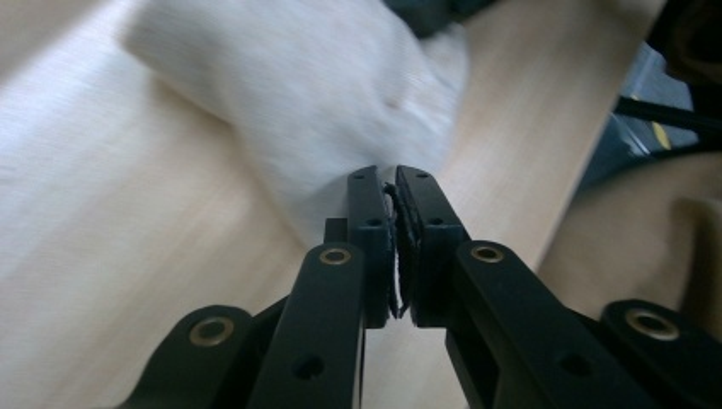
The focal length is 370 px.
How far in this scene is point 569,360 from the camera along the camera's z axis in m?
0.05

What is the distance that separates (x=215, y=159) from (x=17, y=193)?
46 millimetres

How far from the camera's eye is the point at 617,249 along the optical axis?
0.20m

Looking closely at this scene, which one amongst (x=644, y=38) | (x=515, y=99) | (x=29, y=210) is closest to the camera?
(x=29, y=210)

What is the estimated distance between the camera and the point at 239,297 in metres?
0.11

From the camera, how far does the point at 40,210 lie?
8.9 centimetres

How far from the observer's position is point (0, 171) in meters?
0.09

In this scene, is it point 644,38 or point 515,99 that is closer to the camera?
point 515,99

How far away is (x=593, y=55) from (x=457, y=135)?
0.09m

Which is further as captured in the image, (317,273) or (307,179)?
(307,179)

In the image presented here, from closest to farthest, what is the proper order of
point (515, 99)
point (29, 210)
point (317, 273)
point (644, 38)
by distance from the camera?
point (317, 273)
point (29, 210)
point (515, 99)
point (644, 38)

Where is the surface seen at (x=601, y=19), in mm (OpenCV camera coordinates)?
(118, -90, 179)

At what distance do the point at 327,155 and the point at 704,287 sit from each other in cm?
21.2

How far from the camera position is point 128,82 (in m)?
0.10

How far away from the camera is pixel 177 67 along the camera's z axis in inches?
3.34

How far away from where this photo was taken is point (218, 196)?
0.346 ft

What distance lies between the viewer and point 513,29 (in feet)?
0.51

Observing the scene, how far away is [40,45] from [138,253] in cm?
5.7

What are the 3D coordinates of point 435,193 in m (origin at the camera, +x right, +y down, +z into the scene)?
(0.017, -0.003, 0.086)

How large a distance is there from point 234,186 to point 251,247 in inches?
0.73

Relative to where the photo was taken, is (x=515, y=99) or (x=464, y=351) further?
(x=515, y=99)

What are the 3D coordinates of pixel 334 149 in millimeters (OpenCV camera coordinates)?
(-7, -14, 91)

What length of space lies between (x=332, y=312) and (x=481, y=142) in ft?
0.36
